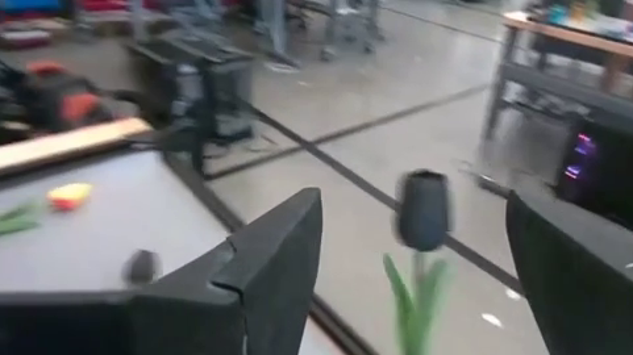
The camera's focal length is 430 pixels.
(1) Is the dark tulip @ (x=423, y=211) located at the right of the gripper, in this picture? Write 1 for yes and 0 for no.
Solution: 1
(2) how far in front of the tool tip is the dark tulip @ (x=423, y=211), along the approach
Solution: Roughly 108 mm ahead of the tips.
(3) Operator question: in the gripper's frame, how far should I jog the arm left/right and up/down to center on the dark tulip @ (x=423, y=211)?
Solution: Move the gripper 15 mm right and 67 mm down.
